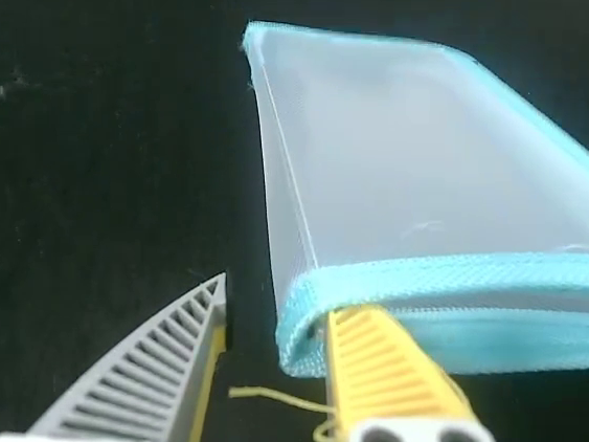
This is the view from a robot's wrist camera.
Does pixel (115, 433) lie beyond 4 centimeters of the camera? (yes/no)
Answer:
yes
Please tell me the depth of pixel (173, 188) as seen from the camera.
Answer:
around 28.7 centimeters
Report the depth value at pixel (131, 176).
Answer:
around 29.2 centimeters
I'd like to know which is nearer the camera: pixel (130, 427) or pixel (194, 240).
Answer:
pixel (130, 427)
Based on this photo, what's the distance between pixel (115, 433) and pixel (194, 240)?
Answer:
around 19.0 centimeters
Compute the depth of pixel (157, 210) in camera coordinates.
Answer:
around 27.8 centimeters
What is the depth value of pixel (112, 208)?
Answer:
around 27.6 centimeters
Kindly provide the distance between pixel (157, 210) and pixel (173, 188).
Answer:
around 1.8 centimeters
